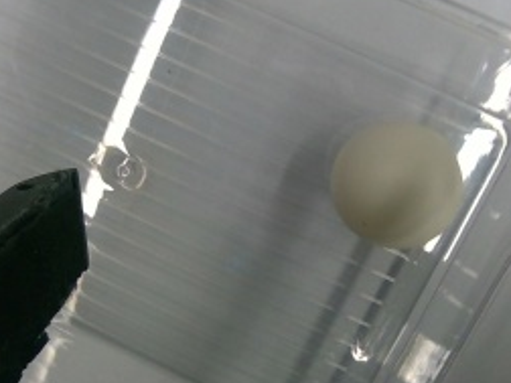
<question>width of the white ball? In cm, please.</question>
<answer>5 centimetres</answer>
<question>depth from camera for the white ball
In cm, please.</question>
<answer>16 centimetres</answer>
